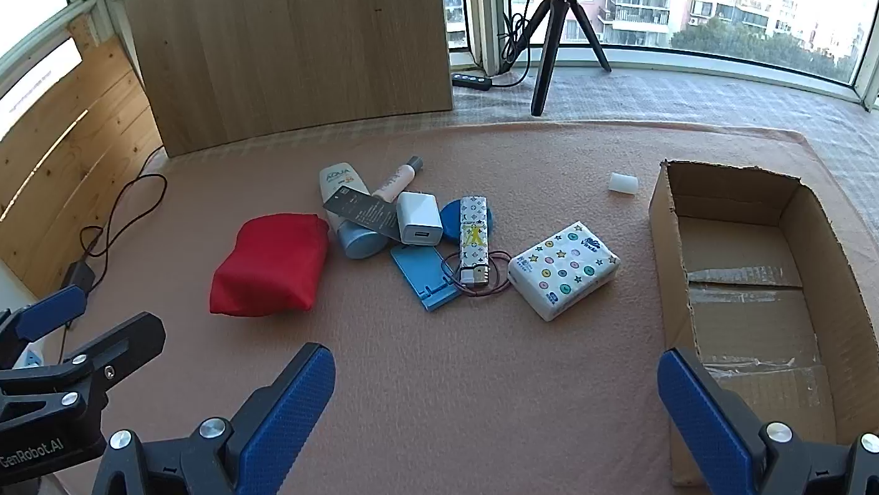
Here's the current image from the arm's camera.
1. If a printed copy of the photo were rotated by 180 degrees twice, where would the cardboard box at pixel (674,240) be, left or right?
Right.
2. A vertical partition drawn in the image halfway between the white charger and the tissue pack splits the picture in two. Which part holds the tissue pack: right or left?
Right.
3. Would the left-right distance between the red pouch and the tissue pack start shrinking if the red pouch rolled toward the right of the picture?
Yes.
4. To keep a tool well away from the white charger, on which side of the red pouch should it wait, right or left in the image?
Left.
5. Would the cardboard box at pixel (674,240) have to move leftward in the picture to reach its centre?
Yes.
